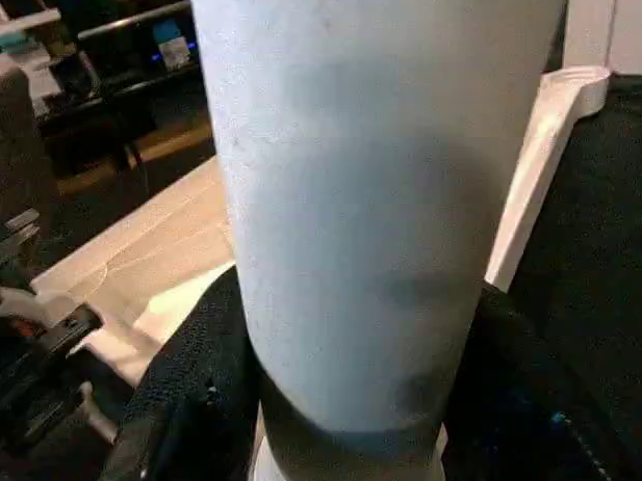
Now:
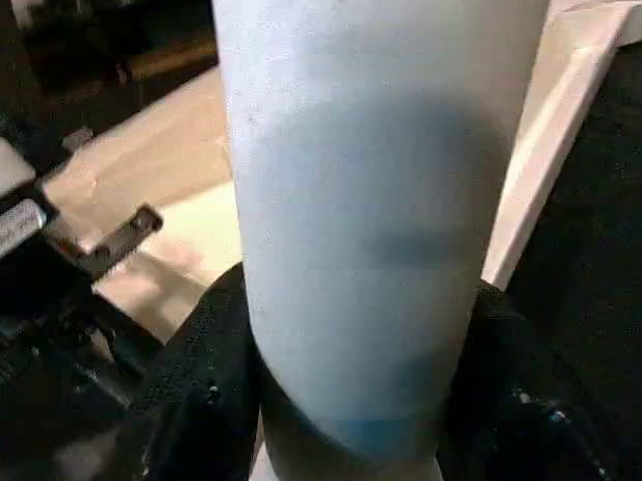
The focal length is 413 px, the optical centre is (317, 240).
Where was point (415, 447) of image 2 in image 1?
on the gripper
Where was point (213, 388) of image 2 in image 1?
on the gripper
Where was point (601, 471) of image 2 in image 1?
on the gripper
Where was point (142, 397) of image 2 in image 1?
on the gripper
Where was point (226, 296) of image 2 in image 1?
on the gripper
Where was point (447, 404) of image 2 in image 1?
on the gripper
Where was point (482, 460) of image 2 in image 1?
on the gripper
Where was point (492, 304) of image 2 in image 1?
on the gripper
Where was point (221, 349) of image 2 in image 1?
on the gripper
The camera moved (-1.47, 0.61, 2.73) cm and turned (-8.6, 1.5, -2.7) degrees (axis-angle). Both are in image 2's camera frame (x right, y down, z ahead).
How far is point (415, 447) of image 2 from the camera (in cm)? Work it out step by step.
Same point in image 1: it moves with the camera, so can't triangulate
Depth by eye ≈ 7.5 cm
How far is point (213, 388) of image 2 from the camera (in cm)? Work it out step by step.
Same point in image 1: it moves with the camera, so can't triangulate
Depth by eye ≈ 6.1 cm
